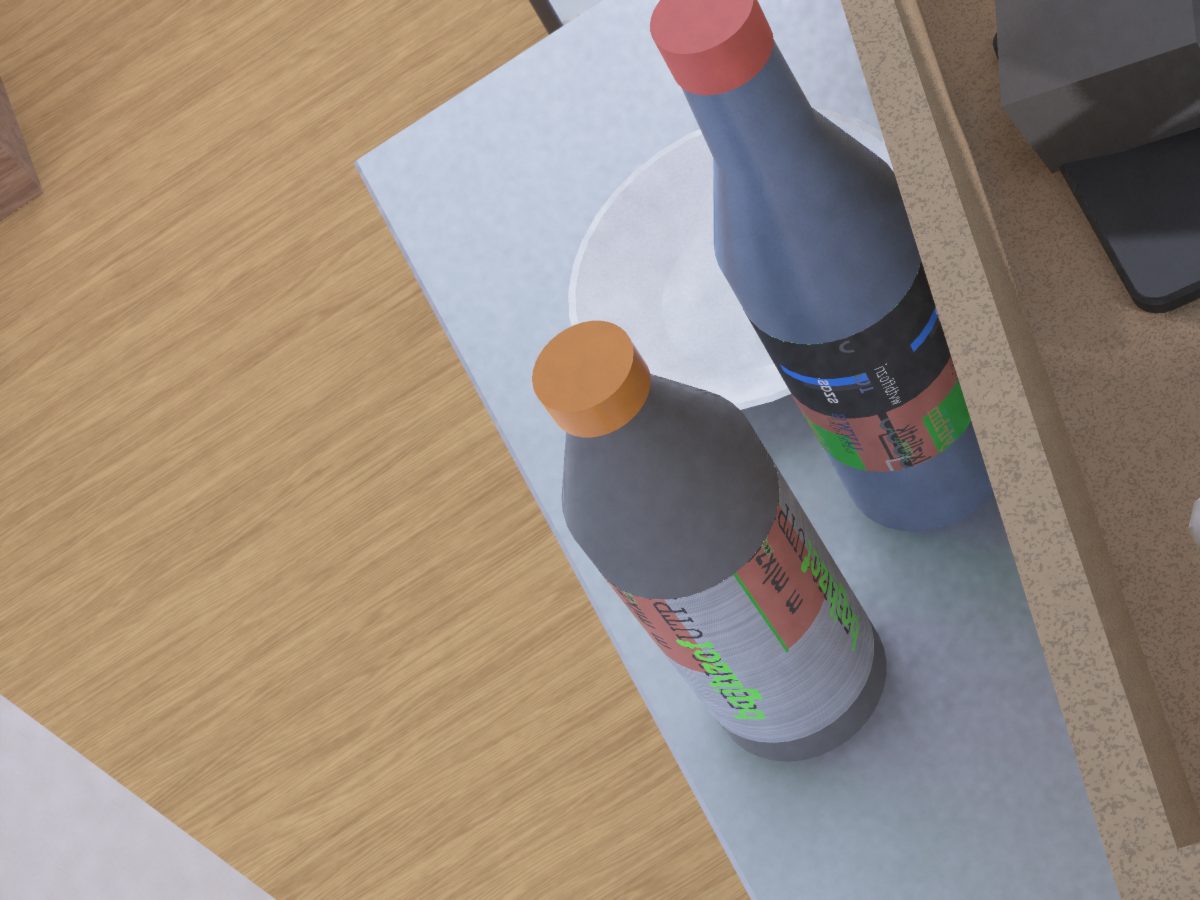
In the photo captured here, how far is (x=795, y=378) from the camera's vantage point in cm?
68.3

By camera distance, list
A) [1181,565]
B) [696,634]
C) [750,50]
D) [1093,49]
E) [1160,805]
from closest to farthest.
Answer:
[1160,805] < [750,50] < [696,634] < [1181,565] < [1093,49]

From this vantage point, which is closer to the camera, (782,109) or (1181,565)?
(782,109)

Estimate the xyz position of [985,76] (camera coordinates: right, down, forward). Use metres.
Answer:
(0.151, -0.146, 0.841)

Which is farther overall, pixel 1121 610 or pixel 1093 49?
pixel 1093 49

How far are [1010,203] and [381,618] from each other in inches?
52.13

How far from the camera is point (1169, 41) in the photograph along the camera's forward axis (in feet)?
2.416

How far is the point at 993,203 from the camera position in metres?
0.806

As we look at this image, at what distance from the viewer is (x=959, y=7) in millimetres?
867

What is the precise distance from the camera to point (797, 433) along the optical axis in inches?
31.01

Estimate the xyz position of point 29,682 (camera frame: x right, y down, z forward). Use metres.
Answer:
(-0.578, 0.236, 2.184)

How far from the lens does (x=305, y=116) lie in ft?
8.192

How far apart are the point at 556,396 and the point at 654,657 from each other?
19.8 centimetres

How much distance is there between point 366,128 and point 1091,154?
173.4 centimetres

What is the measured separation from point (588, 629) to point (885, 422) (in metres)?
1.276

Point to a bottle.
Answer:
(826, 271)

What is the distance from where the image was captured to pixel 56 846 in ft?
3.520

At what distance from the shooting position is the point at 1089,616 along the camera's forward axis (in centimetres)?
45.4
